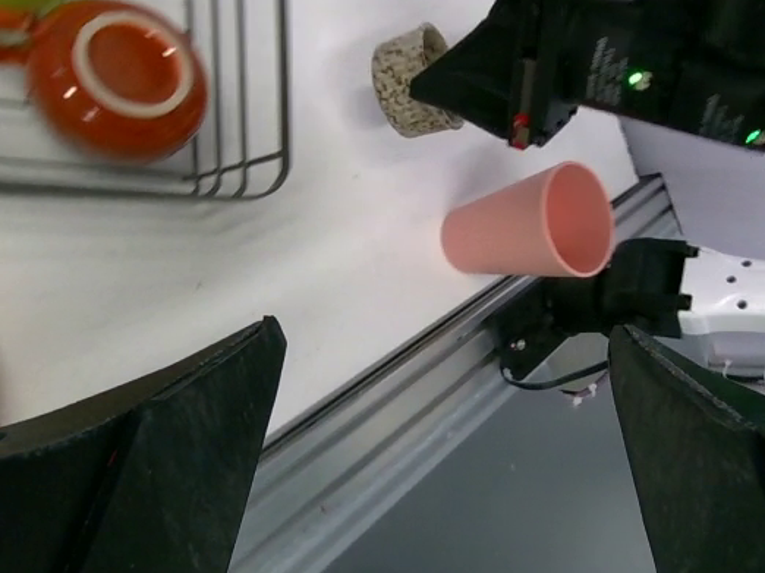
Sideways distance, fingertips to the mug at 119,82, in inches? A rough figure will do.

About 6 in to the left.

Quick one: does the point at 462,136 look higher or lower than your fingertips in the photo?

The point at 462,136 is higher in the photo.

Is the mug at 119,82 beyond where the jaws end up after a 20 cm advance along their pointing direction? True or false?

False.

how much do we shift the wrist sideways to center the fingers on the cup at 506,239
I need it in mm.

Best guess: 33 mm to the right.

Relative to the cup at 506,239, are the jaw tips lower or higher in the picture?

The jaw tips are lower in the picture.

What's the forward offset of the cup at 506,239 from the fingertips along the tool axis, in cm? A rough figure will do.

21 cm in the pointing direction.

